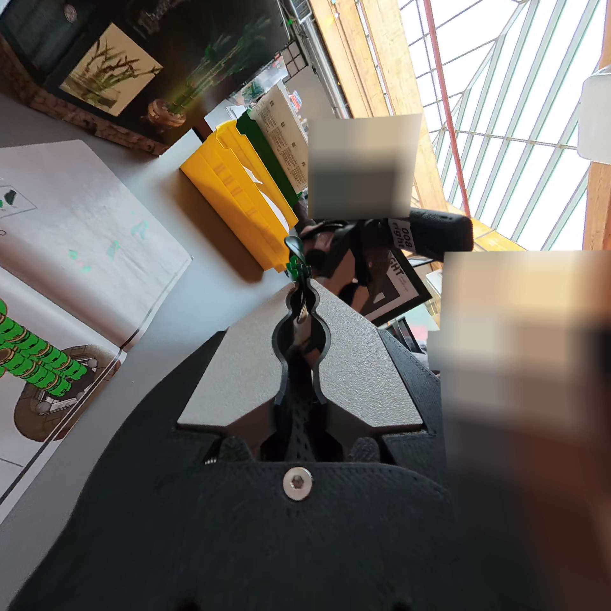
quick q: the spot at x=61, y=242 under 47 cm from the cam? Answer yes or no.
yes
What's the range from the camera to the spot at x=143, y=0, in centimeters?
22.6
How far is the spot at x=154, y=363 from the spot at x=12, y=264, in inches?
5.0
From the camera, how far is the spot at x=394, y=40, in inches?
182.0
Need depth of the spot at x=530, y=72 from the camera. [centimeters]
473.1
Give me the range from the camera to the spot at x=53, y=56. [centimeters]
23.3
